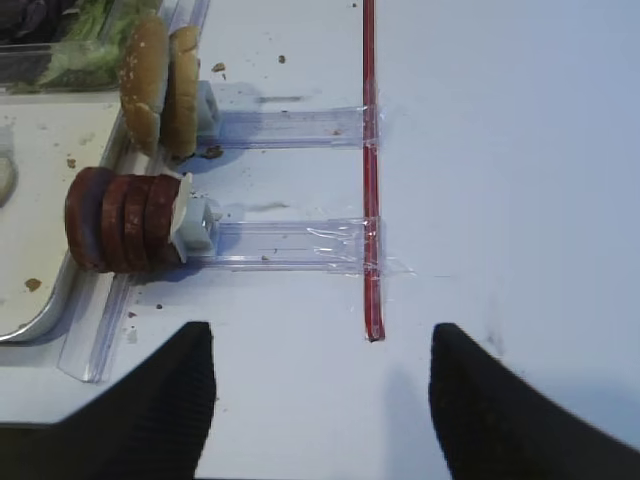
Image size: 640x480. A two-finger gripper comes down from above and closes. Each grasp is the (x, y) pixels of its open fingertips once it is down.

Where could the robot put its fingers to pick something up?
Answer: [[72, 266], [205, 187]]

